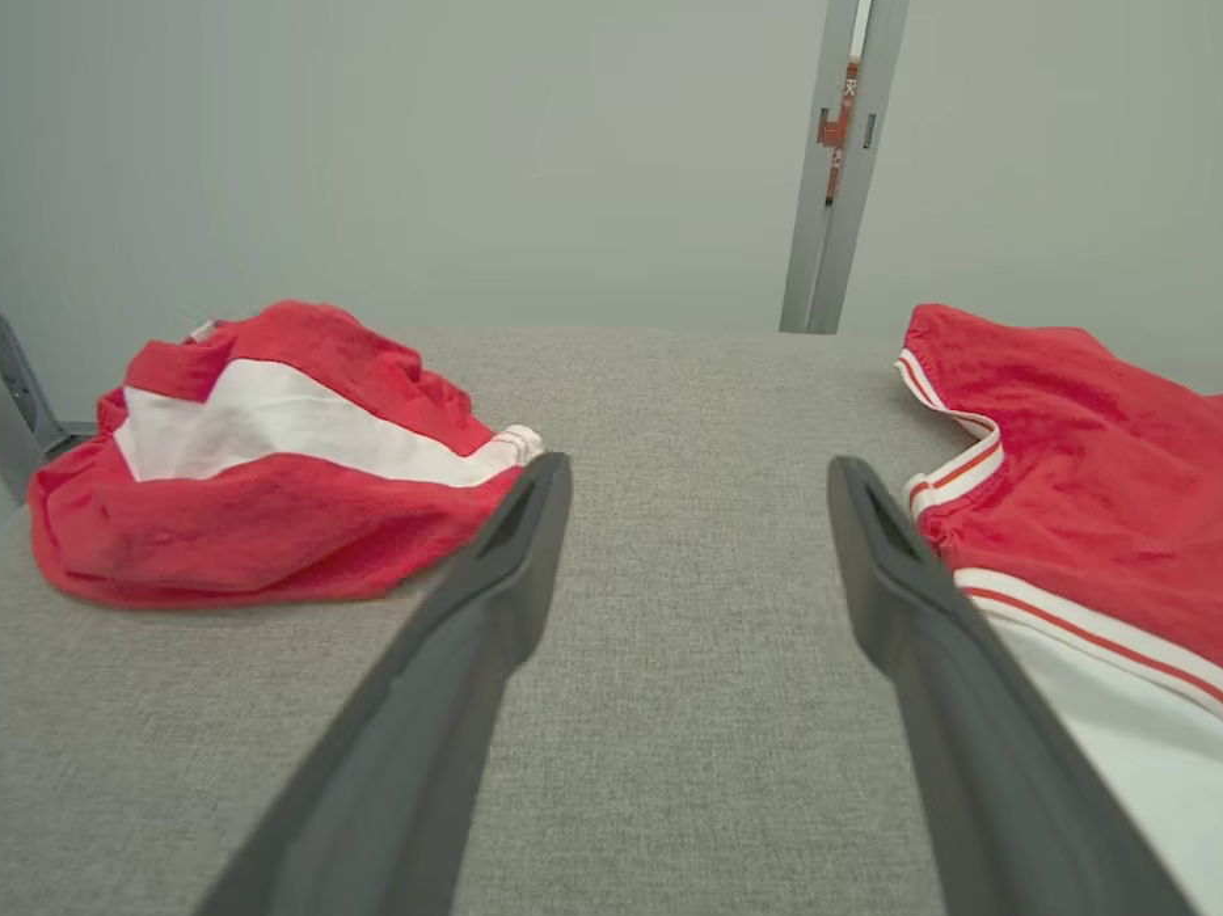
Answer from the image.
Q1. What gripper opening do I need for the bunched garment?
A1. 4.4 inches

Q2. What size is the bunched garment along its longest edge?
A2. 9.2 inches

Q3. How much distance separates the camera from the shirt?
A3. 10.1 inches

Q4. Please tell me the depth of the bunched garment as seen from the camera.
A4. 8.4 inches

